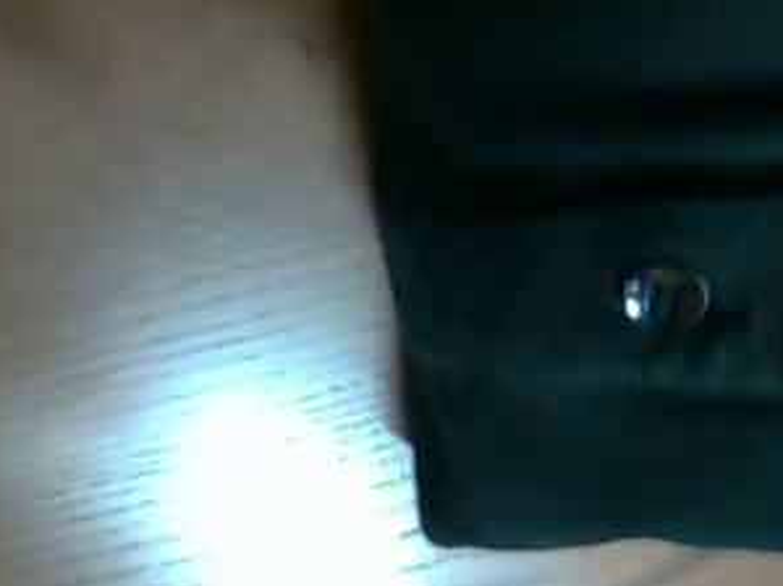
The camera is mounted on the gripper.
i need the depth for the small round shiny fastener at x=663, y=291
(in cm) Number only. 16.6
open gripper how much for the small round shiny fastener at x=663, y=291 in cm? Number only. 1.8
